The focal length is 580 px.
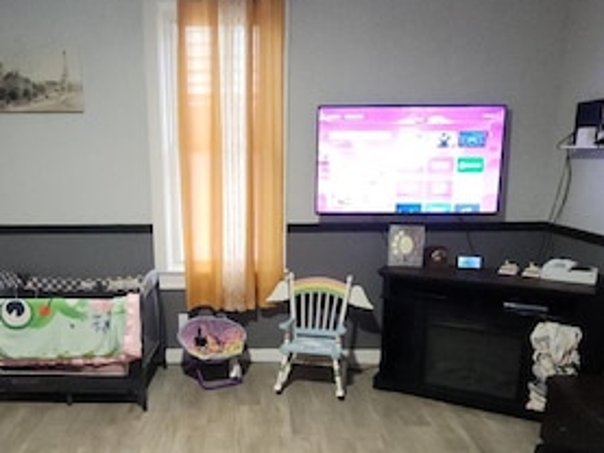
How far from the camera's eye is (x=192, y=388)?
3.44m

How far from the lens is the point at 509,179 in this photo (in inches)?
153

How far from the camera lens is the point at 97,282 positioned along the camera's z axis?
3.66 m

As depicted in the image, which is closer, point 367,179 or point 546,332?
point 546,332

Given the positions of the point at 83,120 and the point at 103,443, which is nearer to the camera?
the point at 103,443

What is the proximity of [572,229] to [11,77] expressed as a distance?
3508 mm

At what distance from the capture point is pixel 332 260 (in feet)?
12.6

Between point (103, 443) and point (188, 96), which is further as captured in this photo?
point (188, 96)

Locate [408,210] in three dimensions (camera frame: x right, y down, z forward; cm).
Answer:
(63, -7, 371)

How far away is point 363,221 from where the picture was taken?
3811 mm

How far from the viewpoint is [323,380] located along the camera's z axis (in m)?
3.67

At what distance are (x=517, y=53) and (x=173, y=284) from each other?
8.36ft

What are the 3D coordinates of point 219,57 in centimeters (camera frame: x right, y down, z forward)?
(-52, -97, 358)

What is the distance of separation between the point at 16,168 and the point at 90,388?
1526 millimetres

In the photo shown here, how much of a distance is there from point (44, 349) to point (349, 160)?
212 centimetres

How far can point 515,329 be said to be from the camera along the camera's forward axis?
3.25 metres

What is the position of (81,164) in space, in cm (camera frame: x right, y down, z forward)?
(-143, -38, 366)

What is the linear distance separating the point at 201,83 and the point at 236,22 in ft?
1.29

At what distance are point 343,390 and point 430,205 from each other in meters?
1.26

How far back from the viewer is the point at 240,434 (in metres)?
2.86

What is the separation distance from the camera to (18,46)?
3.56 meters
